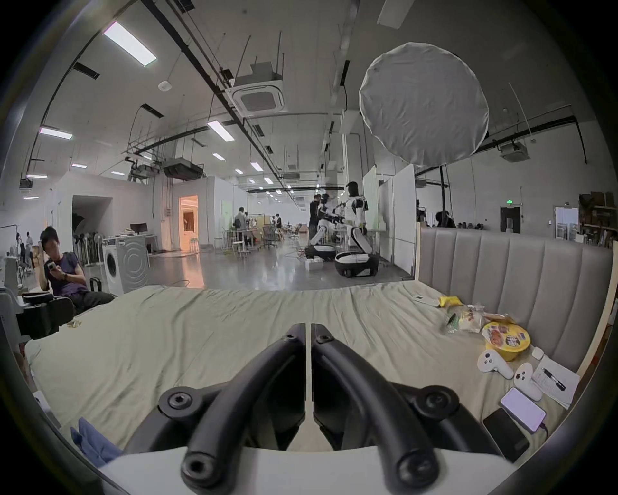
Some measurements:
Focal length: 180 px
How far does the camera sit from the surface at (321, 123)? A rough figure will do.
560 cm.
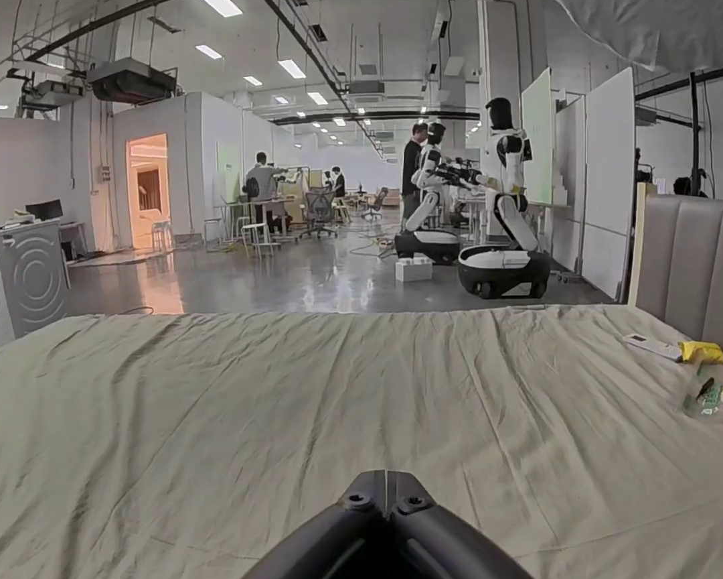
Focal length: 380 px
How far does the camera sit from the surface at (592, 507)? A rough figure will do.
32 cm.
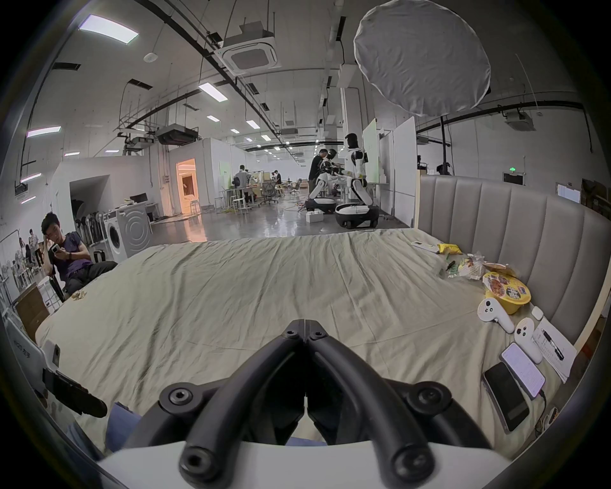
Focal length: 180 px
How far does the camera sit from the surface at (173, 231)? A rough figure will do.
390 cm.
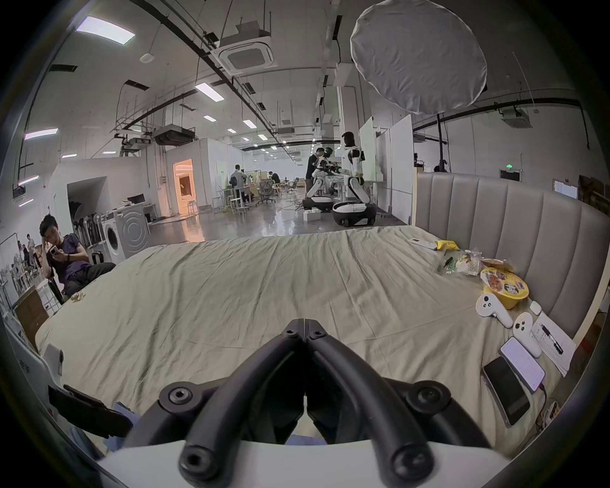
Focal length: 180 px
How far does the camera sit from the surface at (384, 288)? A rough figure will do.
49 cm.
